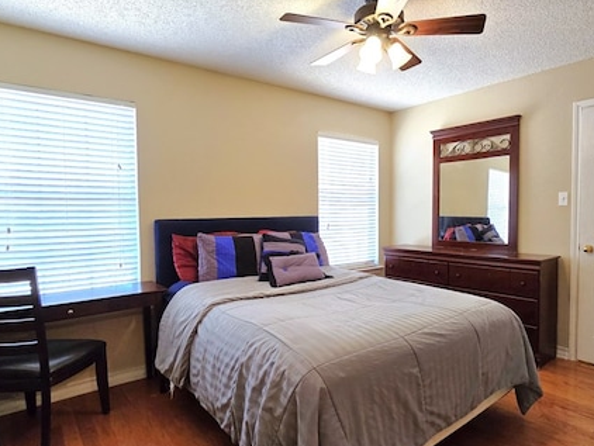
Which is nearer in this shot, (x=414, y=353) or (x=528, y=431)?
(x=414, y=353)

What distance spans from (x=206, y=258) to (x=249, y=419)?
1584mm

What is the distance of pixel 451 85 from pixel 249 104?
6.35 ft

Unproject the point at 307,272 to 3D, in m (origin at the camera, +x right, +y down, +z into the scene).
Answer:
(0.09, 0.37, 2.86)

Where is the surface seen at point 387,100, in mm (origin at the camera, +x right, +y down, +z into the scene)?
(1021, -1348, 4207)

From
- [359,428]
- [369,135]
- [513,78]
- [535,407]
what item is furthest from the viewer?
[369,135]

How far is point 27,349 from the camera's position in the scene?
214 centimetres

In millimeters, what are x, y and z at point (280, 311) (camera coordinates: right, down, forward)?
(-76, 474, 2057)

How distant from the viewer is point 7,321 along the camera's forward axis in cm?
211

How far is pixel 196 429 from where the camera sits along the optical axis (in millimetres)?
2324

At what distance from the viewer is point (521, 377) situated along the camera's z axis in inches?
82.8

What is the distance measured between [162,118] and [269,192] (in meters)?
1.13

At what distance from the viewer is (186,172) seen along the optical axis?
10.9 ft

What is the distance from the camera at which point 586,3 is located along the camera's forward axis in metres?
2.15

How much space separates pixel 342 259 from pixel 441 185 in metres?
1.38

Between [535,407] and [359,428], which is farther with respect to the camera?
[535,407]

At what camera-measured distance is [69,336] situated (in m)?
2.85

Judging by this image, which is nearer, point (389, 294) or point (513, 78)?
point (389, 294)

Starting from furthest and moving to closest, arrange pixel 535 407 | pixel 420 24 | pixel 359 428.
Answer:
pixel 535 407 > pixel 420 24 > pixel 359 428

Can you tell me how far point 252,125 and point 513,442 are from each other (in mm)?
3138

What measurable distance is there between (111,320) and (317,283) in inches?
61.4

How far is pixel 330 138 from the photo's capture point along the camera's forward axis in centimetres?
423

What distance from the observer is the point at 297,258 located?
9.64ft
